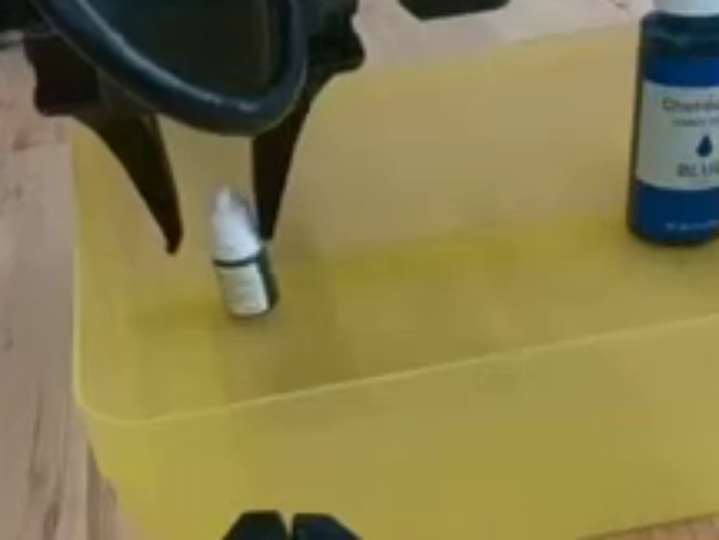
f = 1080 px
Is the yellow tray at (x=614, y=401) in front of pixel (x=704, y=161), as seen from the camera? Yes.
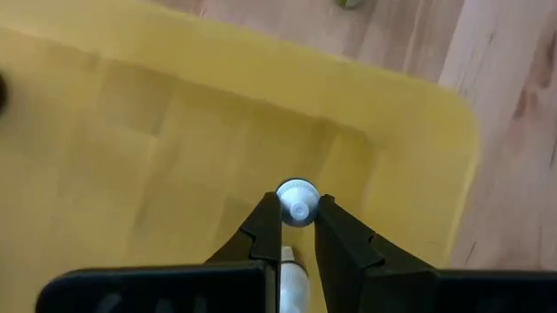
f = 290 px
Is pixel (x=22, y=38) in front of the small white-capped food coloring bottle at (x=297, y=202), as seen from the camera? No.
